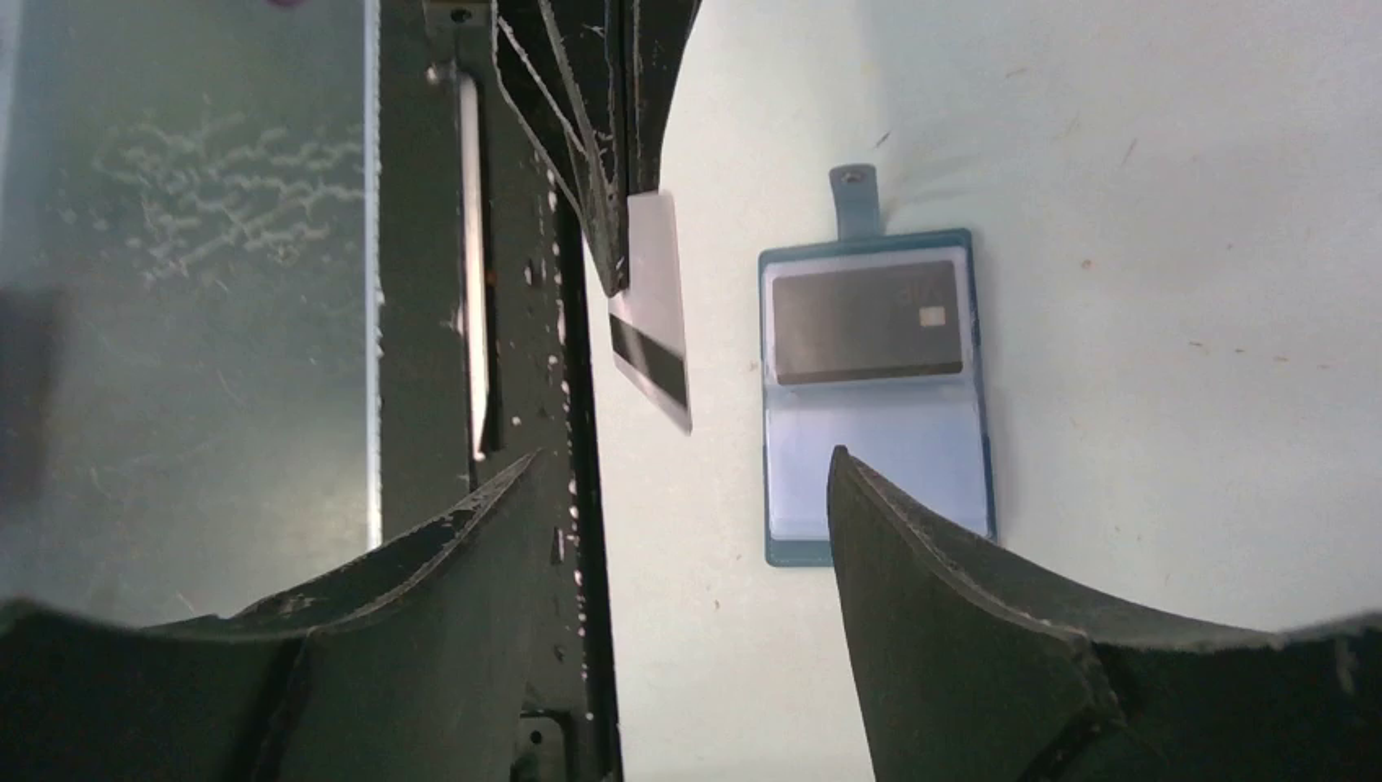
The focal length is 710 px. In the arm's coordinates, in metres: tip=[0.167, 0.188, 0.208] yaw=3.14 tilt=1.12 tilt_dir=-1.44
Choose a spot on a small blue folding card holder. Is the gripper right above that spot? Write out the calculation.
Small blue folding card holder: at (866, 297)
Spot straight below the gripper: (797, 508)
Error right in the picture ≈ 0.036 m
Error up in the picture ≈ 0.099 m
Picture right, in the arm's axes = (cos(yaw), sin(yaw)) = (cos(3.14), sin(3.14)) = (-1.000, 0.002)
Picture up, in the arm's axes = (-sin(yaw), cos(yaw)) = (-0.002, -1.000)
Move = error right × picture right + error up × picture up = 0.036 × (-1.000, 0.002) + 0.099 × (-0.002, -1.000) = (-0.036, -0.099) m
Goal = tip + move = (0.167, 0.188) + (-0.036, -0.099) = (0.131, 0.089) m
Distance to move = √((-0.036)² + (-0.099)²) = 0.105 m
Lined up (within 0.02 m)? 0.105 ≥ 0.02, so no
